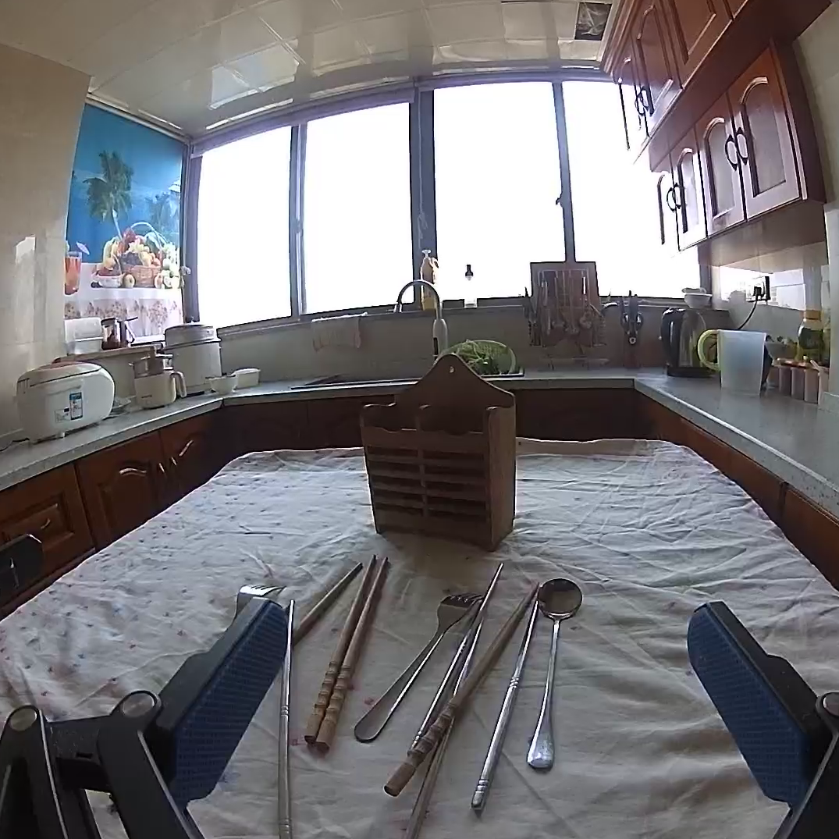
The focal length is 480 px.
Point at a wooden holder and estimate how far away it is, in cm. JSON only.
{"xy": [440, 467], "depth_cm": 47.1}
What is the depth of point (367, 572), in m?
0.42
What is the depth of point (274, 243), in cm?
212.5
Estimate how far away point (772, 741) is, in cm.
6.2
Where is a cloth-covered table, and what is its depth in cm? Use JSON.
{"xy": [670, 553], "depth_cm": 42.8}
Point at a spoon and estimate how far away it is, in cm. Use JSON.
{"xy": [553, 663], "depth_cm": 29.7}
